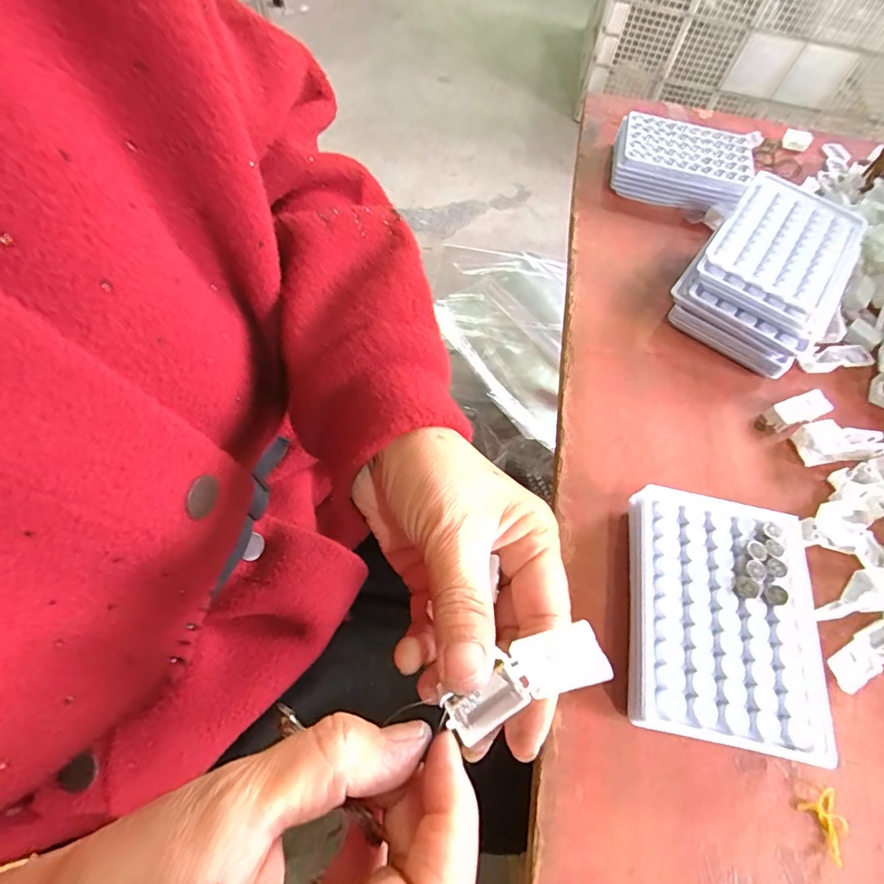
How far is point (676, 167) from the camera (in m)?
0.455
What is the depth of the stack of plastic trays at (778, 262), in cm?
39.2
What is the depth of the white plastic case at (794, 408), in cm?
35.9
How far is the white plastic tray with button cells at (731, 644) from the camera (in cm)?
27.2
